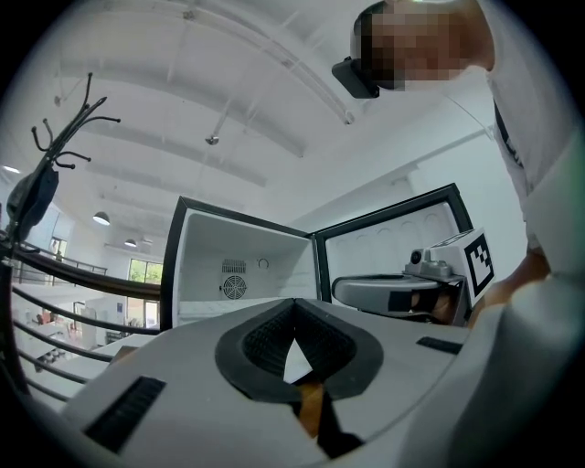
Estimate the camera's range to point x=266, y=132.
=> 260.2 centimetres
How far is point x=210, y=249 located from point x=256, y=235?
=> 17.8 centimetres
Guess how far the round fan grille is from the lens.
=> 47.2 centimetres
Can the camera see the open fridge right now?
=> Yep
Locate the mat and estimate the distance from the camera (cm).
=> I'd need a view that shows the mat, and this one doesn't.
